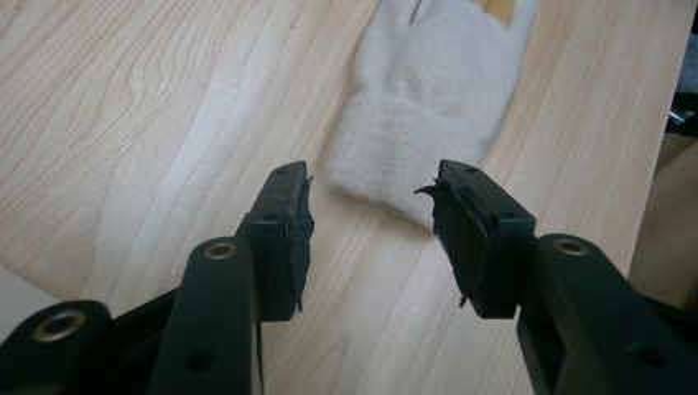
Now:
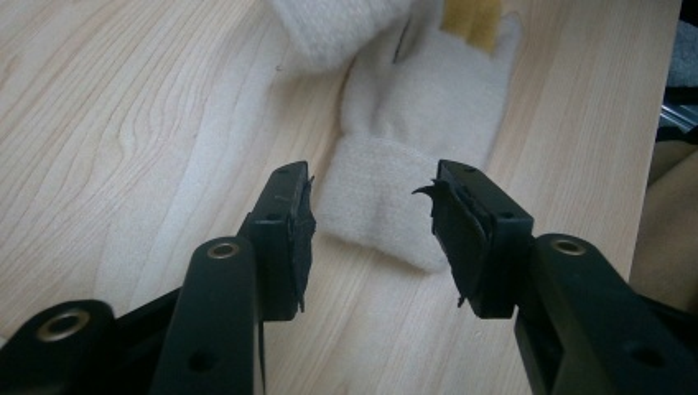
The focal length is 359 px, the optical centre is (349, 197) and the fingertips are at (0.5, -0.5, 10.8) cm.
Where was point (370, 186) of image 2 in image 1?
[381, 141]
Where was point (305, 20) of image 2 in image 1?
out of view
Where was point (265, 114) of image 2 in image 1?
[278, 69]
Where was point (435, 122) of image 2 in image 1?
[449, 84]
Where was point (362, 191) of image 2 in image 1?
[373, 146]
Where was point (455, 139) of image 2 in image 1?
[468, 102]
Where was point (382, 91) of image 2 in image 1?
[398, 50]
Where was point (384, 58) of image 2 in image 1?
[400, 19]
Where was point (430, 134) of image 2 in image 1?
[444, 94]
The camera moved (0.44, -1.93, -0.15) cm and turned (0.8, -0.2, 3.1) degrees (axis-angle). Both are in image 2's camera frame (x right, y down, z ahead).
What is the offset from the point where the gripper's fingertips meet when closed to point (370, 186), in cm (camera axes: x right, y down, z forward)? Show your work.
Match in image 1: (381, 141)
Lens distortion: small
Without the rotation = (381, 141) rotated by (-0.8, 0.2, -3.1) degrees = (379, 144)
Parallax in y = 144 - 186 = -42 px
Pixels from centre = 144 - 197 = -53 px
Depth = (focal length * move down - pixels from centre * move ahead) / parallax = (359 * (-1.93) - (-53) * (-0.15)) / (-42) = (-692.87 - 7.95) / (-42) = -700.82 / (-42) = 16.7 cm
Right of the camera = (x - centre x) * depth / focal length = (370 - 349) * 16.7 / 359 = 1.0 cm
Down from the camera = (y - centre y) * depth / focal length = (186 - 197) * 16.7 / 359 = -0.5 cm
From the fingertips = (right, down, depth) - fingertips = (1.0, -0.5, 16.7) - (0.5, -0.5, 10.8) = (0.5, 0.0, 5.9) cm
If I closed now, would that point be between the fingertips? no
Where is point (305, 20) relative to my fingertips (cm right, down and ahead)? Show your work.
Match in image 1: out of view, so can't triangulate
Depth ≈ 13.9 cm
Right of the camera = (x - centre x) * depth / focal length = (305 - 349) * 13.9 / 359 = -1.7 cm
Down from the camera = (y - centre y) * depth / focal length = (20 - 197) * 13.9 / 359 = -6.9 cm
From the fingertips = (right, down, depth) - fingertips = (-1.7, -6.9, 13.9) - (0.5, -0.5, 10.8) = (-2.2, -6.4, 3.1) cm
If I closed now, would that point be between the fingertips? no
